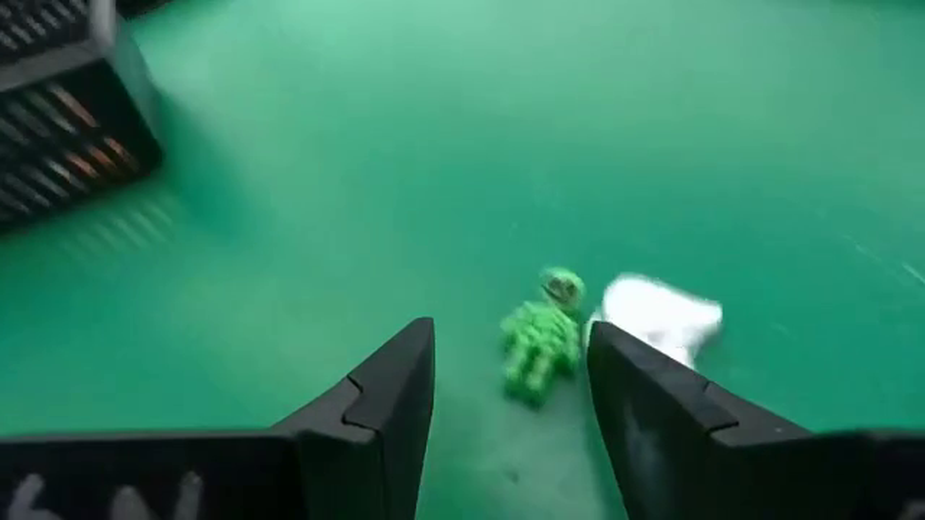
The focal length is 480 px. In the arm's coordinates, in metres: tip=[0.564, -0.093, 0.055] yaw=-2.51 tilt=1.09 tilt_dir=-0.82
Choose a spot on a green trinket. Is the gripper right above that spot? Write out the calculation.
Green trinket: pixel (539, 347)
Where the gripper would land: (525, 384)
Error right in the picture ≈ 0.006 m
Error up in the picture ≈ 0.009 m
Picture right, in the arm's axes = (cos(yaw), sin(yaw)) = (cos(-2.51), sin(-2.51)) = (-0.807, -0.590)
Picture up, in the arm's axes = (-sin(yaw), cos(yaw)) = (0.590, -0.807)
Move = error right × picture right + error up × picture up = 0.006 × (-0.807, -0.590) + 0.009 × (0.590, -0.807) = (0.000, -0.011) m
New position = tip + move = (0.564, -0.093) + (0.000, -0.011) = (0.564, -0.104) m
Distance to move = √(0.000² + (-0.011)²) = 0.011 m
Lined up (within 0.02 m)? 0.011 < 0.02, so yes
